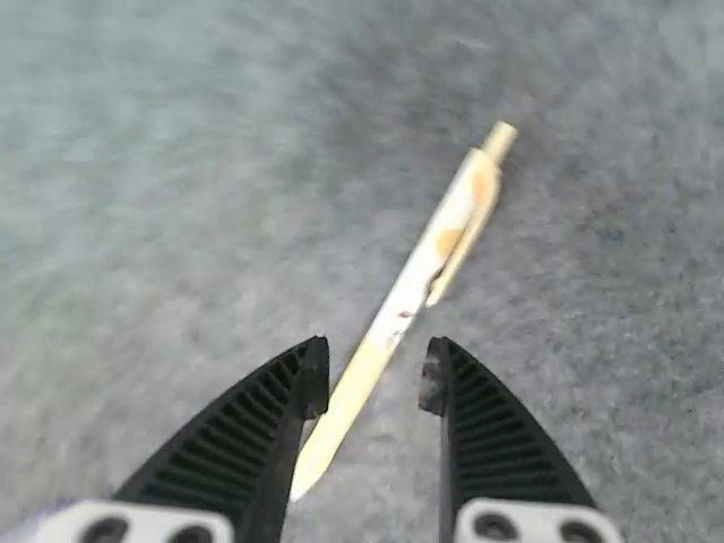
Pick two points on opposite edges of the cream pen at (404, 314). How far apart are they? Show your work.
Real size ≈ 15.2 cm
Edge pixels: (302, 495), (511, 126)
Apparent size = √((511 - 302)² + (495 - 126)²) = 424 px
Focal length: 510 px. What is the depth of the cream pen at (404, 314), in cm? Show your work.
Distance from the camera = focal length × real size / apparent size = 510 × 15.2 / 424 = 18.3 cm
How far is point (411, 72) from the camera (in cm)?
17.0
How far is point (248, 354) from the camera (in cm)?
19.1
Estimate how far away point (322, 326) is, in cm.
18.5
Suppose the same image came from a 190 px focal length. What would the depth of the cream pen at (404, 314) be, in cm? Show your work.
Distance from the camera = focal length × real size / apparent size = 190 × 15.2 / 424 = 6.8 cm
